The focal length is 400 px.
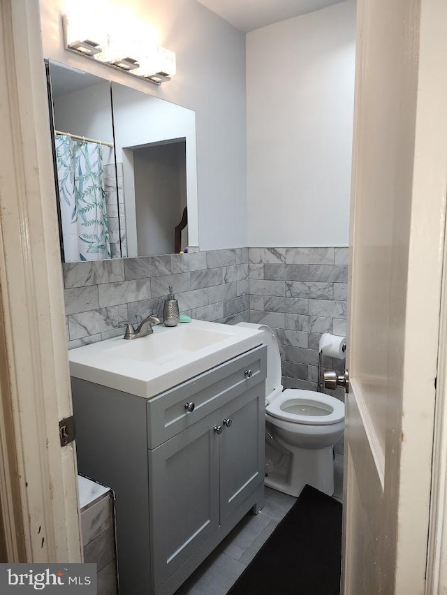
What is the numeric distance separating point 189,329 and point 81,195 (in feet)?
2.66

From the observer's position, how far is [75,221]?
164 cm

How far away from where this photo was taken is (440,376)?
16.3 inches

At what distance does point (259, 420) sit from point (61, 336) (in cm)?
139

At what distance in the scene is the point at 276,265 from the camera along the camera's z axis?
2.64 metres

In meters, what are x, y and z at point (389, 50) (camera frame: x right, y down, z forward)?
(0.25, -0.37, 0.61)

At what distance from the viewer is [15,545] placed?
0.86 m

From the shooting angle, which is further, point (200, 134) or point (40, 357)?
point (200, 134)

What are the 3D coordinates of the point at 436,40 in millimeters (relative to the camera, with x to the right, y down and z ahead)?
(205, -247, 389)

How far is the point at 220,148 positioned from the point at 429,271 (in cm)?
219

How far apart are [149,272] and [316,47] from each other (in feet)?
5.30

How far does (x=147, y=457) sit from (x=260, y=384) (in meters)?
0.79

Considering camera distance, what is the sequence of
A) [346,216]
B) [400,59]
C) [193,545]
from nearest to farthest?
[400,59]
[193,545]
[346,216]

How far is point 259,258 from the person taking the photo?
2697 millimetres

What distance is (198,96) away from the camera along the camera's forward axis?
221 centimetres

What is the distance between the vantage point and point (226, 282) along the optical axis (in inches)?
100

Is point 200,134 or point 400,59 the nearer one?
point 400,59

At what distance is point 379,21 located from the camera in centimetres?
70

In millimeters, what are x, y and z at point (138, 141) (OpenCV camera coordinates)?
(-391, -719, 1863)

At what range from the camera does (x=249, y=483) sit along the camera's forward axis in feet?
6.54

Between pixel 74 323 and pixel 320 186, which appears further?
pixel 320 186

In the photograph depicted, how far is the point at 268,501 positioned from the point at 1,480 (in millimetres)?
1726

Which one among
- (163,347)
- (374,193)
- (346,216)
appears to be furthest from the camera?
(346,216)
